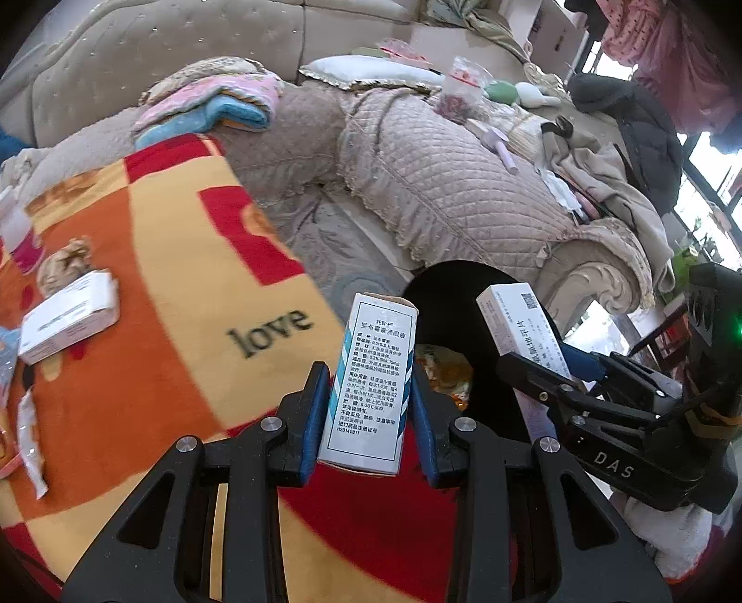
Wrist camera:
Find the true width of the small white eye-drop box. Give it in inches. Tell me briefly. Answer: That'd be about 1.1 inches.
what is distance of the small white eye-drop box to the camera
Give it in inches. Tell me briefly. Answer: It's 4.0 inches away.
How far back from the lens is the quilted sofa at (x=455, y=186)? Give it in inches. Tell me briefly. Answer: Roughly 27.2 inches from the viewpoint.
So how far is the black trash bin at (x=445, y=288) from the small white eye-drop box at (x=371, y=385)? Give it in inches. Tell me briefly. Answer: Around 9.3 inches.
